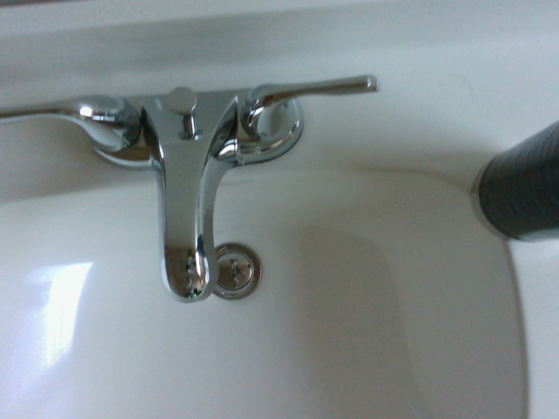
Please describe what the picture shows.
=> The picture shows a white sink viewed from above, with a chrome two-handled tap, a metal drain and a dark cylindrical object at the right edge.
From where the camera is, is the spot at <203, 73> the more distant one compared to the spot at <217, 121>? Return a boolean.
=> True
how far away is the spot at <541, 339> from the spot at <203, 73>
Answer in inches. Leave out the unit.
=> 11.4
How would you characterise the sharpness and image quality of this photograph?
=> The image is somewhat soft and grainy, with a bright patch of glare at the lower left.
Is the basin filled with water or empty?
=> It appears empty.
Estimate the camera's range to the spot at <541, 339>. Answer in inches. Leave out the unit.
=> 13.4
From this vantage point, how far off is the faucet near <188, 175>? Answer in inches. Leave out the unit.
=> 12.0
